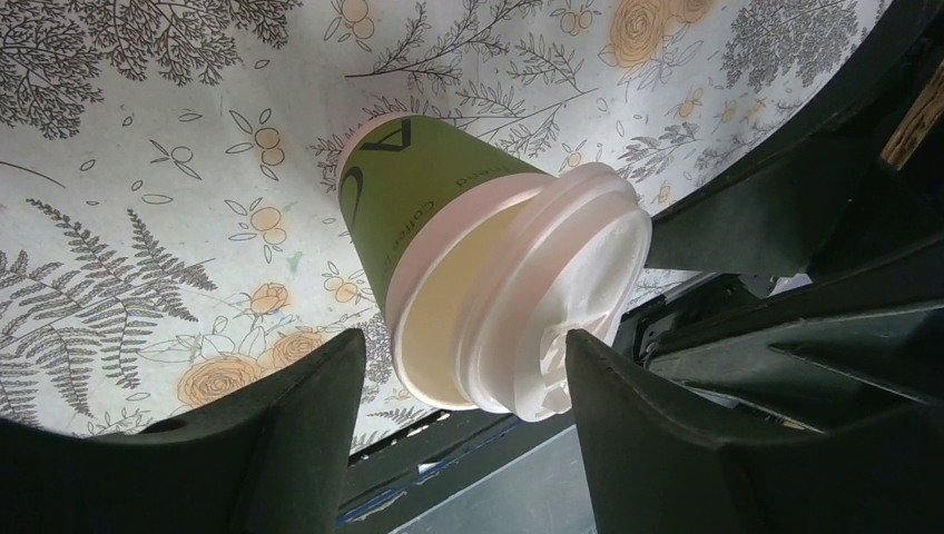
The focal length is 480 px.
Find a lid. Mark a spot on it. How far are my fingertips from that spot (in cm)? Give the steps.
Where the fingertips would meet: at (467, 332), depth ≈ 14.9 cm
Lid: at (556, 283), depth ≈ 12.7 cm
Forward = object depth - fingertip depth = 12.7 - 14.9 = -2.2 cm
Right of the fingertips ≈ 2.4 cm
Down from the fingertips ≈ -1.6 cm
Straight-line distance = √(forward² + right² + down²) = √((-2.2)² + 2.4² + (-1.6)²) = 3.6 cm
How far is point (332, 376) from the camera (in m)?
0.111
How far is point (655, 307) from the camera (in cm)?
43.1
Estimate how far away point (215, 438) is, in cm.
6.3
